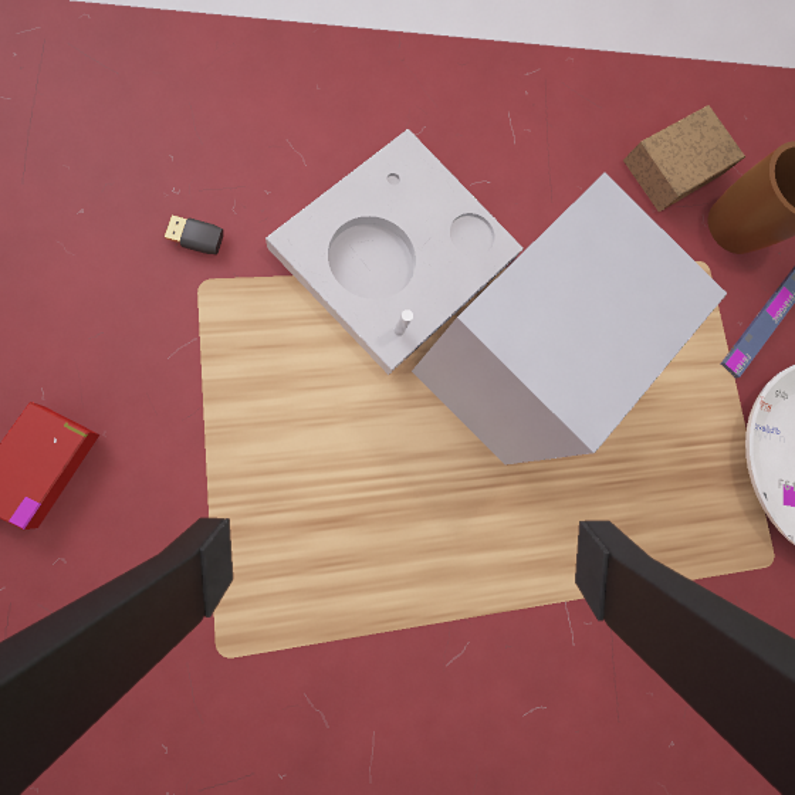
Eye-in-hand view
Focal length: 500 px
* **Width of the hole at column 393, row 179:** 0.008 meters
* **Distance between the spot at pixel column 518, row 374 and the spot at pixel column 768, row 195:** 0.233 meters
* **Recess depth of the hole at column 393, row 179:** 0.003 meters
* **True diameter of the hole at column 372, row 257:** 0.053 meters
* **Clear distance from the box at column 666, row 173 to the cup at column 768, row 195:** 0.011 meters
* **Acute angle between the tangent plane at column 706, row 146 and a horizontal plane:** 0 deg
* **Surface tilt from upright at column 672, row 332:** 90 deg
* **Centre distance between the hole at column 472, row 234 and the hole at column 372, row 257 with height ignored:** 0.065 meters
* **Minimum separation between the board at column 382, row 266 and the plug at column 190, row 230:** 0.026 meters
